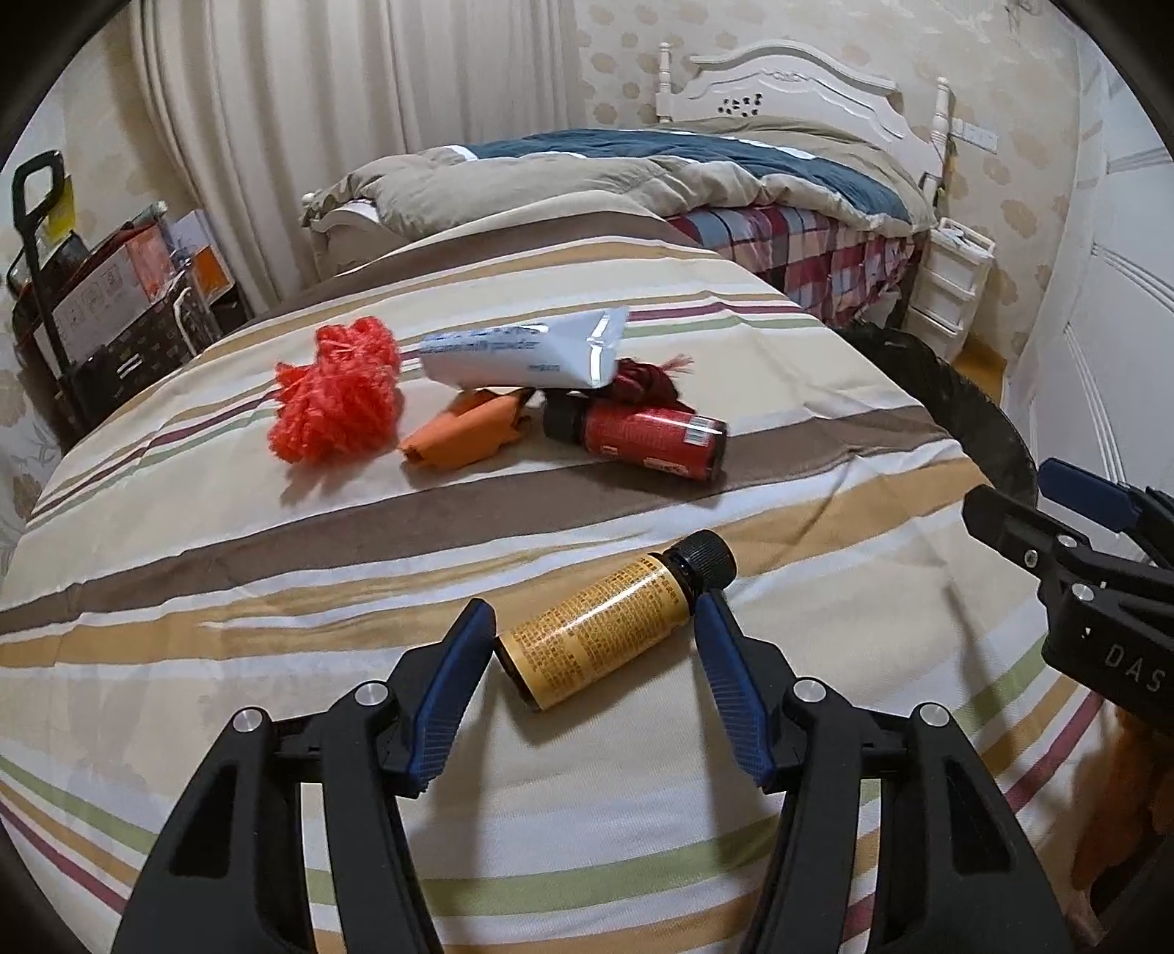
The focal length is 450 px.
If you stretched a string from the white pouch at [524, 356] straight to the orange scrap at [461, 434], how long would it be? 39 mm or so.
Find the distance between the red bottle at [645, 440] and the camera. Approximately 160 mm.
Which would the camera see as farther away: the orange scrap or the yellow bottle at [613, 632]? The orange scrap, I'd say.
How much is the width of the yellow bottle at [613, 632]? My estimate is 23 mm.
